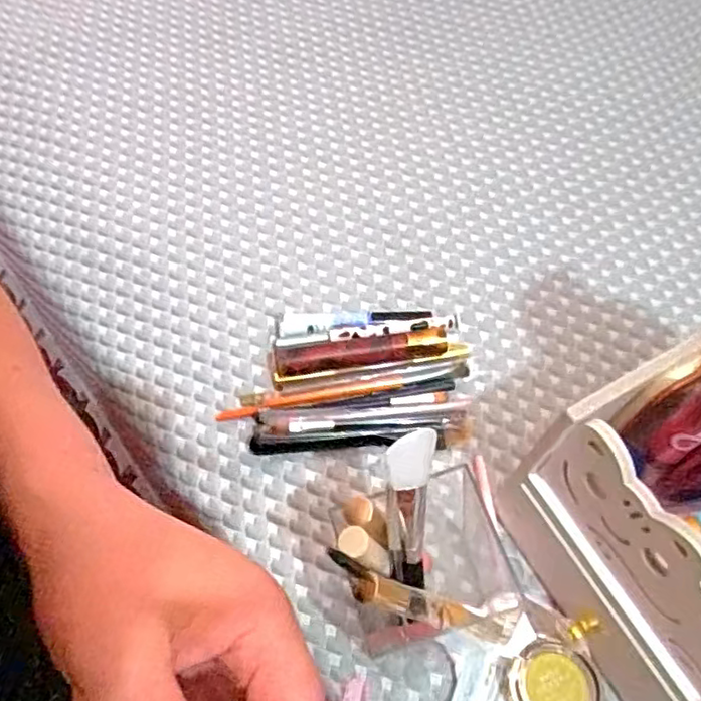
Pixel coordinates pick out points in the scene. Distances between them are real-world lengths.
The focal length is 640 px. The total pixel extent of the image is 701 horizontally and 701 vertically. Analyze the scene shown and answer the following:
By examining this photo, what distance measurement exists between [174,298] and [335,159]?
0.195m

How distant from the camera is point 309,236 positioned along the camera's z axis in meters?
0.521

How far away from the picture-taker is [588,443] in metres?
0.304

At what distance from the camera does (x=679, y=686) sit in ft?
1.006

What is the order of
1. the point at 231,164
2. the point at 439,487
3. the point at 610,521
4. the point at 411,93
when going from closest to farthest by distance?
the point at 610,521, the point at 439,487, the point at 231,164, the point at 411,93

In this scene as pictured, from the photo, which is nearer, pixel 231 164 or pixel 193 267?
pixel 193 267

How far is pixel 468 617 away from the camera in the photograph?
0.370m

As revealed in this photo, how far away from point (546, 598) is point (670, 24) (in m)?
0.636

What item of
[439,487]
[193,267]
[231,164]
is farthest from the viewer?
[231,164]

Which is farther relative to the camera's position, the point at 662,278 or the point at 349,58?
the point at 349,58

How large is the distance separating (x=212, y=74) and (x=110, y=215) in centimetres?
20.2

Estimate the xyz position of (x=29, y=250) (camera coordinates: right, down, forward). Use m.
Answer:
(-0.263, -0.081, 0.530)

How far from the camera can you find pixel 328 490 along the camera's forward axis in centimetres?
41.3

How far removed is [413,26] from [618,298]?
0.393 metres

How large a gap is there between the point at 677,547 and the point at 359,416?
0.204 metres

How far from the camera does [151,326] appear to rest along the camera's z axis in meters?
0.478

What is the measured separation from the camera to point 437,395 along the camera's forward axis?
0.434 m

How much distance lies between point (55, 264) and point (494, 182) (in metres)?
0.371

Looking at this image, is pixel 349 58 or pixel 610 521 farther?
pixel 349 58

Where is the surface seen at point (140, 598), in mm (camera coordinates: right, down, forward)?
(-65, 77, 194)

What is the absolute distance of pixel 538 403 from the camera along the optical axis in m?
0.454

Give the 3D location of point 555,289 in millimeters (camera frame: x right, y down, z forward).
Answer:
(161, -47, 508)

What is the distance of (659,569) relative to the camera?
11.52 inches
